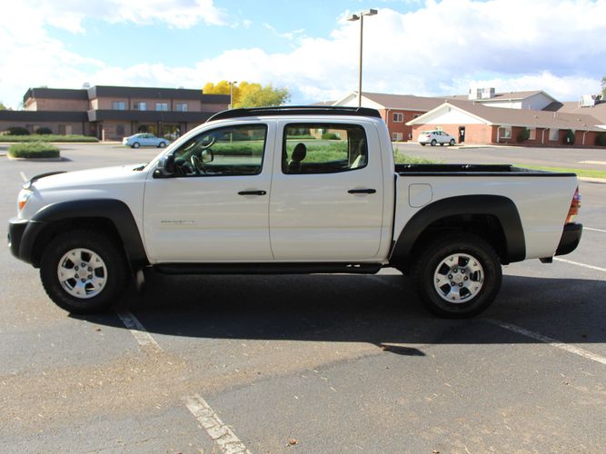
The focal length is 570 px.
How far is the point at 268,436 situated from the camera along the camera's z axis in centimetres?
348

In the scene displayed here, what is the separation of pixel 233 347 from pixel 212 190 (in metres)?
1.47

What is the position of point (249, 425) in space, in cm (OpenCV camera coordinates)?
(-34, 125, 360)

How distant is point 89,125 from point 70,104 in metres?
4.67

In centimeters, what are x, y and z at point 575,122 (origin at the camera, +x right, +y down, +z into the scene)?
(3544, -1364, 7425)

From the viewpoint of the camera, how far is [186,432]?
3.51 metres

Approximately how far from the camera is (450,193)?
545cm

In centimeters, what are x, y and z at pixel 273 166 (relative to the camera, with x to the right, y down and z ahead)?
(-28, -57, 538)

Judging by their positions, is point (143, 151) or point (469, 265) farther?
point (143, 151)

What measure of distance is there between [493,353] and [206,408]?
248cm

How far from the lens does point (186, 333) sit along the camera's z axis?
5.19 m

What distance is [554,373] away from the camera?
4.45m

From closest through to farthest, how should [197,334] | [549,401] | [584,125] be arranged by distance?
[549,401] → [197,334] → [584,125]

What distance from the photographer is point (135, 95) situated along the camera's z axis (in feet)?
237

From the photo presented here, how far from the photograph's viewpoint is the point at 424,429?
3596mm

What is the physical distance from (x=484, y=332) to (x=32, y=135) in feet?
221

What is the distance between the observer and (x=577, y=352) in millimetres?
4863

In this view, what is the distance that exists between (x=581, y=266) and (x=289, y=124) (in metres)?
4.95

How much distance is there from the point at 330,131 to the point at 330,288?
1.99 m

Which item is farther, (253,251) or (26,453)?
(253,251)

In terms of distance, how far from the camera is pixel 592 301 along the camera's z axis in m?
6.32

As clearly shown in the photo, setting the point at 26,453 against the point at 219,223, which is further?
the point at 219,223

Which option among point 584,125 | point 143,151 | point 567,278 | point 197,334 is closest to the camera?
point 197,334
